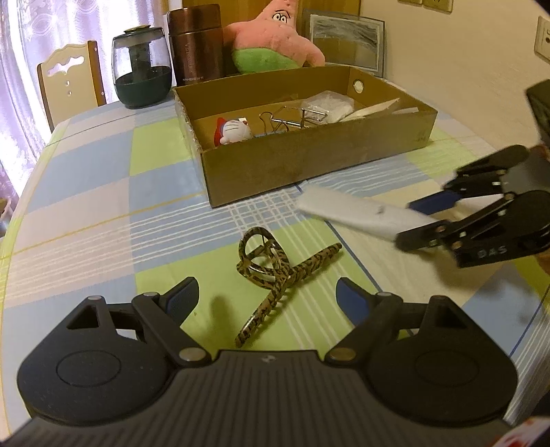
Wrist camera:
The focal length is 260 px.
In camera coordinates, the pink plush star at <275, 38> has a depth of 0.422 m.
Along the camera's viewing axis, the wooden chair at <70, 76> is 0.731 m out.
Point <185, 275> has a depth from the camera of 0.193 m.
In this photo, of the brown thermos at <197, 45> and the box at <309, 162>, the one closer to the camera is the box.
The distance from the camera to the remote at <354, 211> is 0.225 m.
